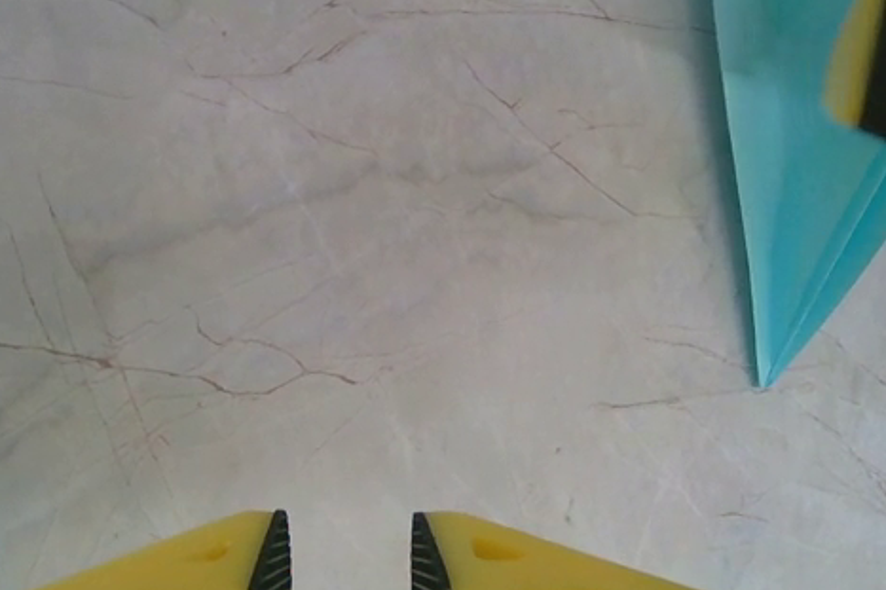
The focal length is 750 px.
<question>the move, not forward, that aims the claw at the plane at <792, 95>, in cm?</question>
<answer>12.5 cm right, 2.5 cm up</answer>
<question>What's the approach-axis offset to the plane at <792, 95> from the fingertips, in cm?</question>
<answer>About 13.9 cm</answer>
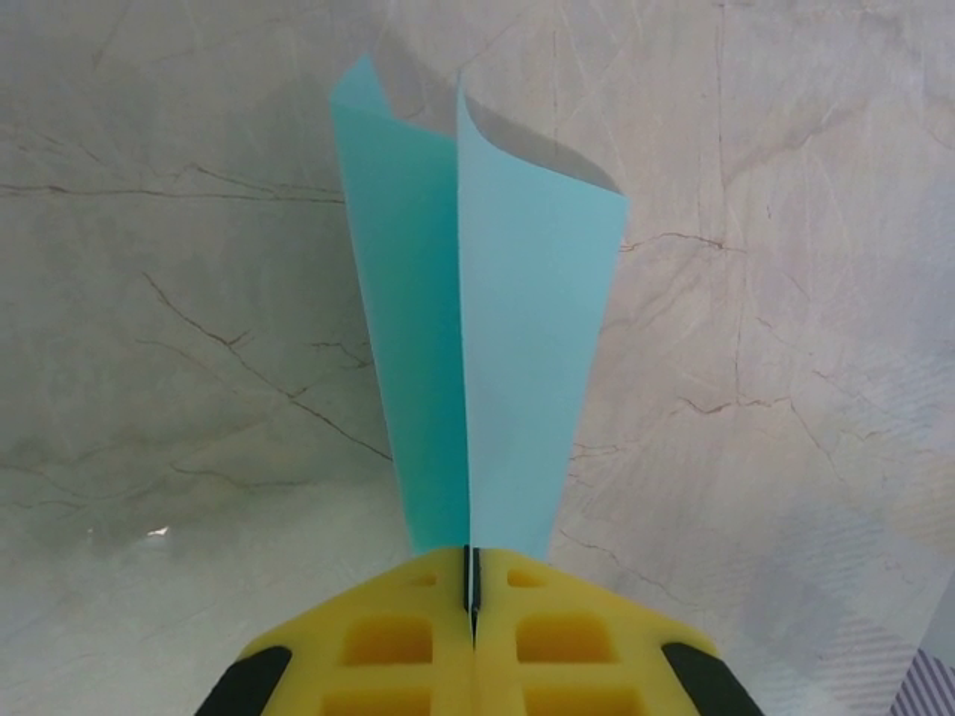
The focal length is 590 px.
<question>the move, not forward, that aims the claw at the teal paper at <515, 343>, in cm?</question>
<answer>1.0 cm right, 1.8 cm up</answer>
<question>What's the approach-axis offset to the teal paper at <515, 343> from the fingertips, in cm?</question>
<answer>About 5.1 cm</answer>
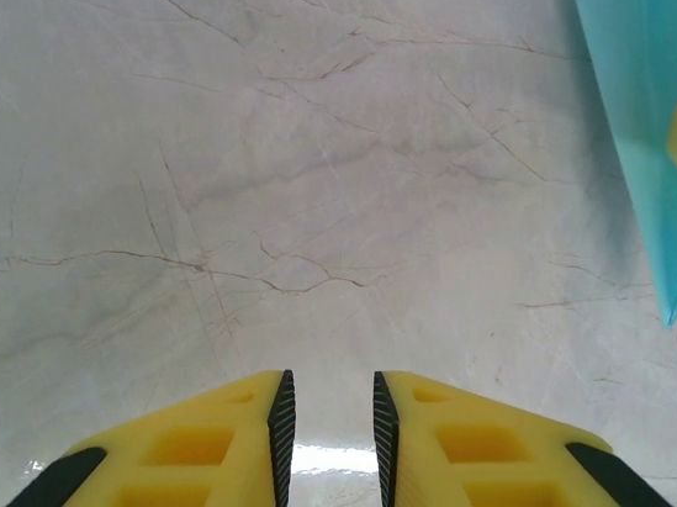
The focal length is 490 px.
<question>the move, not forward, that aims the claw at the plane at <645, 75>, in cm?</question>
<answer>13.5 cm right, 3.5 cm up</answer>
<question>What's the approach-axis offset to the plane at <645, 75> from the fingertips, in cm?</question>
<answer>About 14.1 cm</answer>
